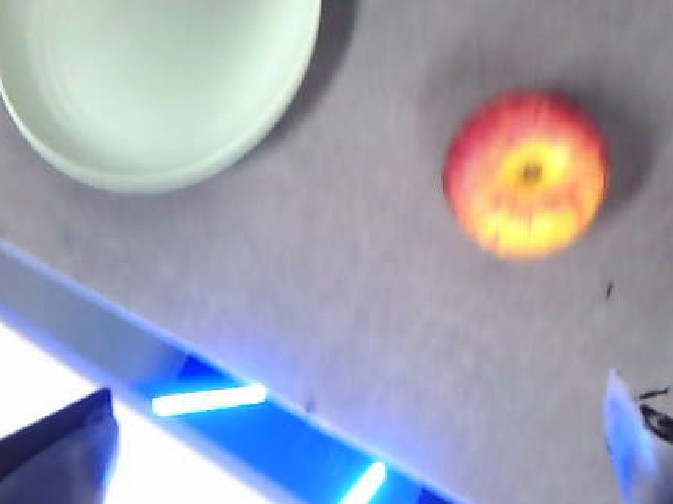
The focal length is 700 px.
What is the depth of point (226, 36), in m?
0.39
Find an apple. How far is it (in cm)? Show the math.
Pixel: (525, 172)
Edge pixels: (468, 232), (586, 114)
Apparent size = sqrt((586 - 468)**2 + (232 - 114)**2) = 167 px
True size ~ 6.8 cm
Depth = focal length * true size / apparent size = 700 * 6.8 / 167 = 28.5 cm
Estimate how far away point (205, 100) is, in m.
0.39
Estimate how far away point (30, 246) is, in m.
0.42
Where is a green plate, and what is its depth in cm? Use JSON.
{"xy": [154, 24], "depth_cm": 40.1}
